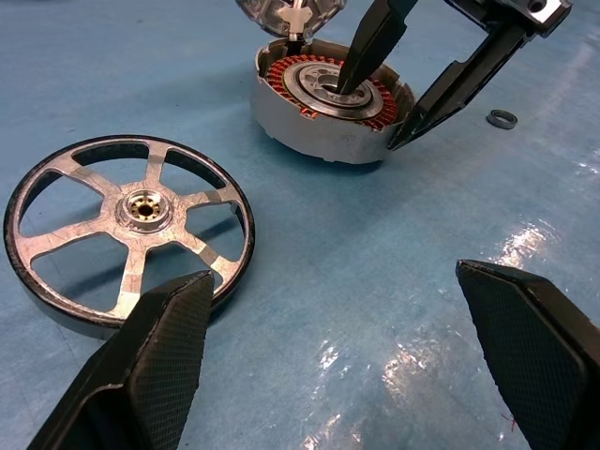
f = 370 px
What's the as-the-crow-flies distance from point (2,370) to the spoked rotor @ (127,229)?
roughly 6.0 centimetres
Pick the nearer of point (469,230) and the spoked rotor @ (127,229).
the spoked rotor @ (127,229)
Report the depth value at point (425,261).
roughly 18.3 centimetres
What's the distance from my viewpoint to point (264,358)?
roughly 13.9 centimetres
